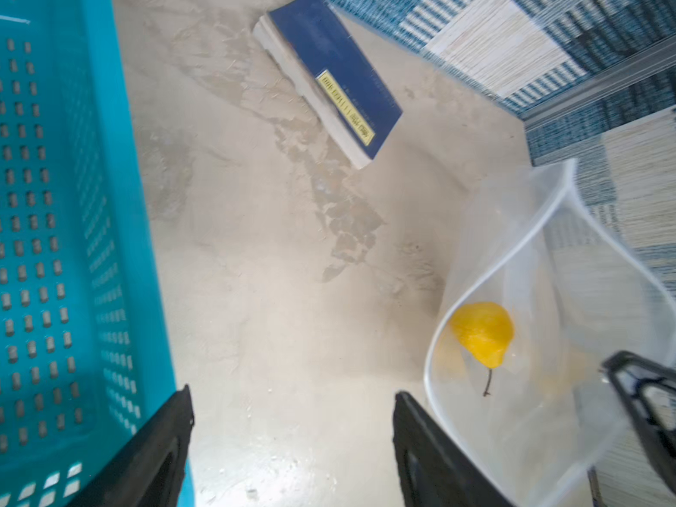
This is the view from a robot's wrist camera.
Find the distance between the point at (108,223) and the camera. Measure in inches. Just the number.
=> 4.7
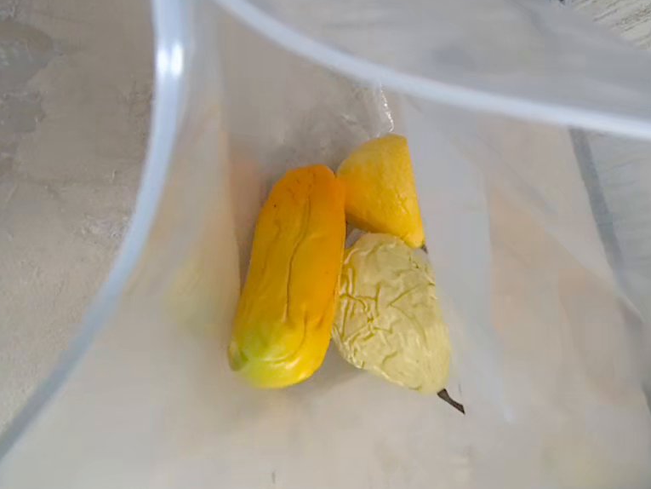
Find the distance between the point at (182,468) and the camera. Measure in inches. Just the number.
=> 10.3
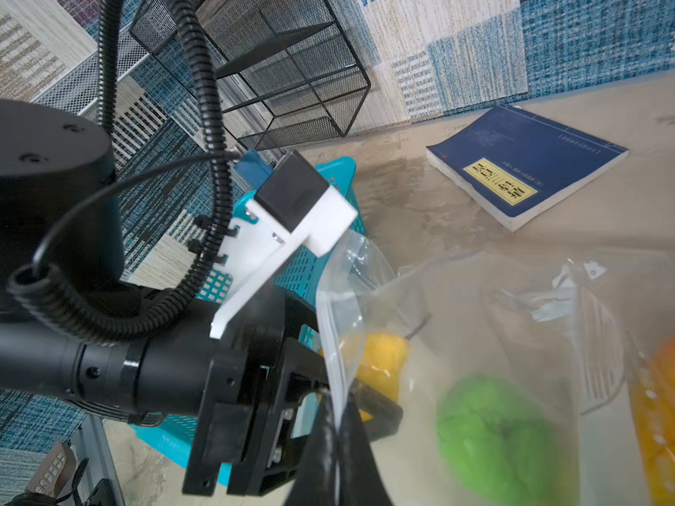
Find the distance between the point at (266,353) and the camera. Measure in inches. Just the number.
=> 5.6
